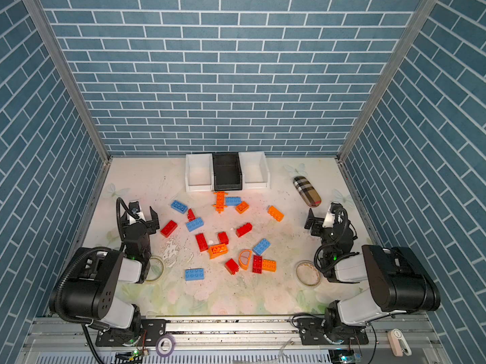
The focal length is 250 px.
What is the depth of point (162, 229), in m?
0.96
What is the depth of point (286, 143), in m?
1.21
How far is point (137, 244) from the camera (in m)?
0.68
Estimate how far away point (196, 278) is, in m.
0.86
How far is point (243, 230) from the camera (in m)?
0.96
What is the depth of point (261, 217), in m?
1.02
